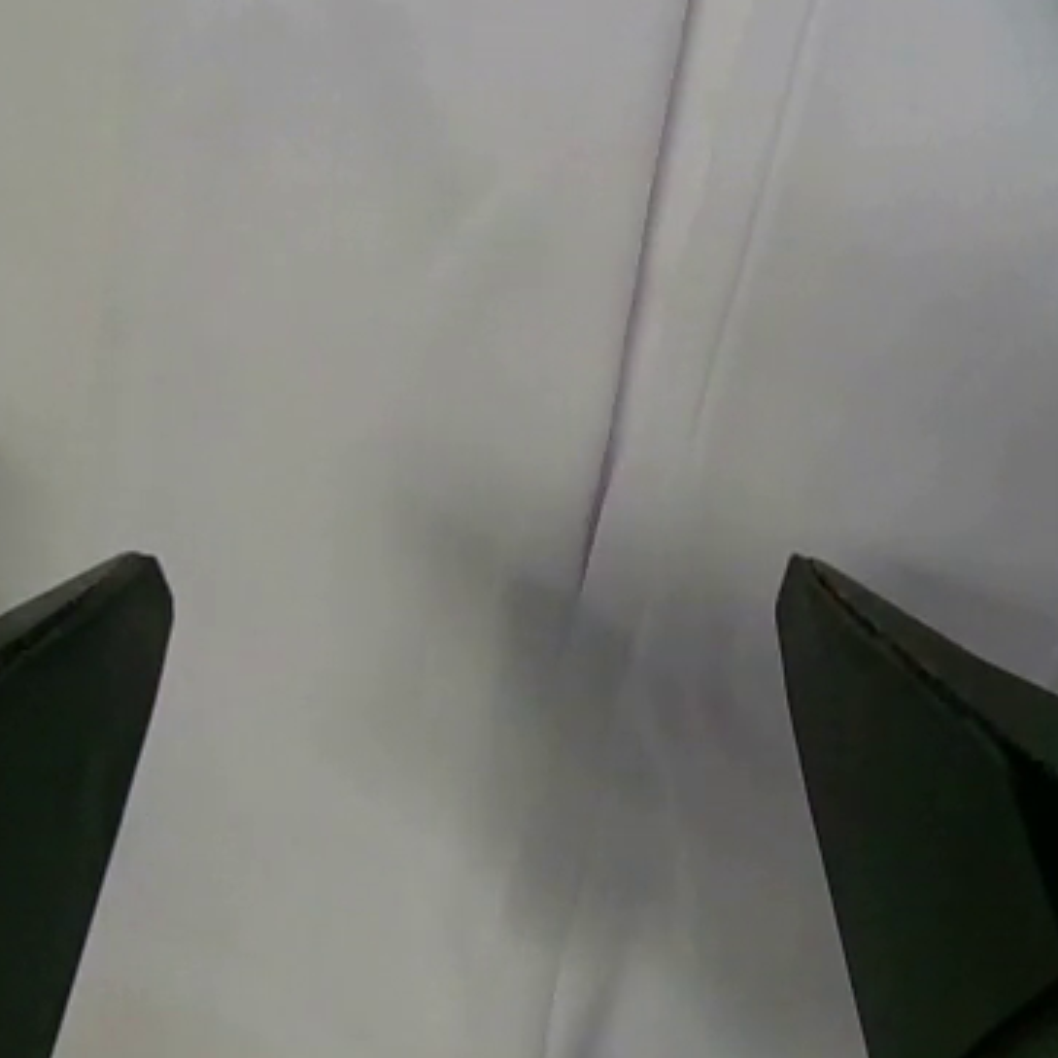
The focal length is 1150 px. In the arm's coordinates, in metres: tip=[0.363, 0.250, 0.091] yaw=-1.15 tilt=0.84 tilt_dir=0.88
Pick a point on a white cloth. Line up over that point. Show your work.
White cloth: pixel (126, 147)
Spot straight below the gripper: (663, 489)
Offset right in the image ≈ -0.127 m
Offset up in the image ≈ 0.068 m
Image right, in the arm's axes = (cos(yaw), sin(yaw)) = (cos(-1.15), sin(-1.15)) = (0.408, -0.913)
Image up, in the arm's axes = (-sin(yaw), cos(yaw)) = (0.913, 0.408)
Move = offset right * image right + offset up * image up = -0.127 * (0.408, -0.913) + 0.068 * (0.913, 0.408) = (0.010, 0.144) m
New position = tip + move = (0.363, 0.250) + (0.010, 0.144) = (0.373, 0.394) m
Length of the move = sqrt(0.010^2 + 0.144^2) = 0.144 m
Lined up already (within 0.02 m)? 0.144 >= 0.02, so no
